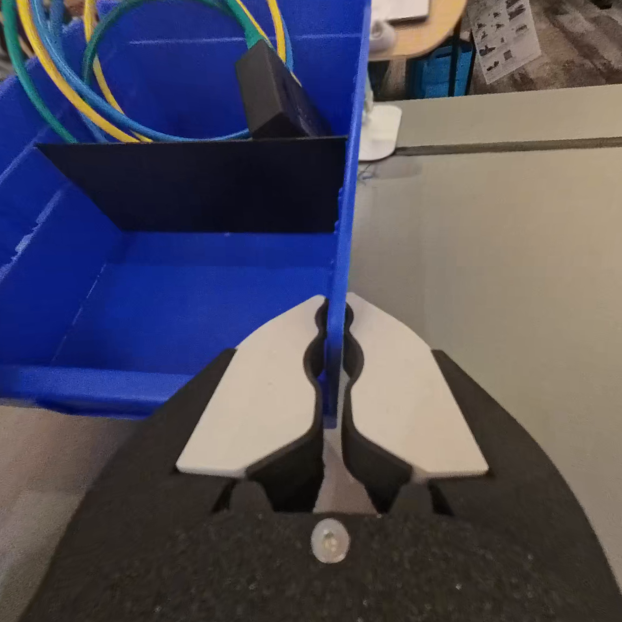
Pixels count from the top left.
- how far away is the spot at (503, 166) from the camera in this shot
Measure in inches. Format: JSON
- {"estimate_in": 13.8}
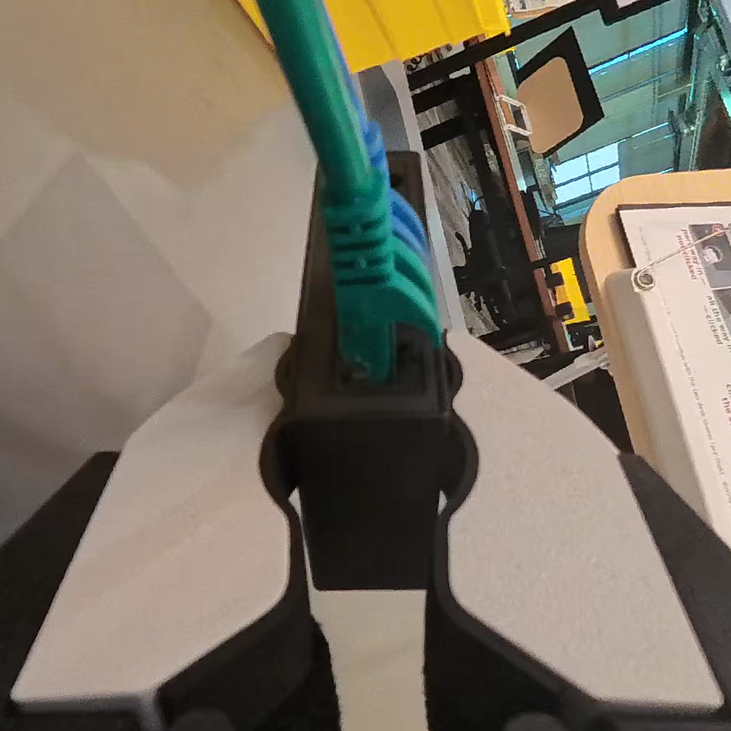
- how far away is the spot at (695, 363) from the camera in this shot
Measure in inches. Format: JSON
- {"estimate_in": 13.1}
